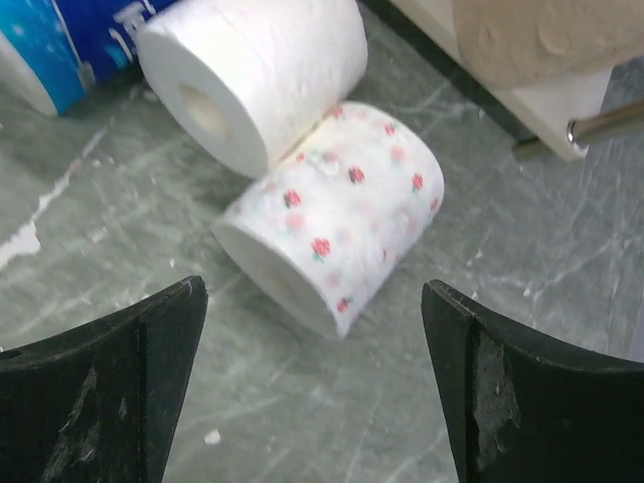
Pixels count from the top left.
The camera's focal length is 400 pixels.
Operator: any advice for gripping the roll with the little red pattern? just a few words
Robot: grip gently, don't crush it
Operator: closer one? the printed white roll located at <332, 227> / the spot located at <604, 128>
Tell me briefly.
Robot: Looks like the printed white roll.
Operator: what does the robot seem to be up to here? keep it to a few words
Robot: picking up a roll
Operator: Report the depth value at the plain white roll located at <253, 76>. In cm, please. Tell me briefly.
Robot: 20.2 cm from the camera.
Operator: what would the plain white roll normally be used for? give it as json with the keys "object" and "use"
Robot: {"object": "plain white roll", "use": "wiping and cleaning up"}
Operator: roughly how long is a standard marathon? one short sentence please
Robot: a marathon is about 42 kilometres long.
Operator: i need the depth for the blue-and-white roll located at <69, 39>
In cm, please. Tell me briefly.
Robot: Depth: 18.9 cm.
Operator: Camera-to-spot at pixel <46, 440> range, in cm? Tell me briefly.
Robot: Close to 6.5 cm.
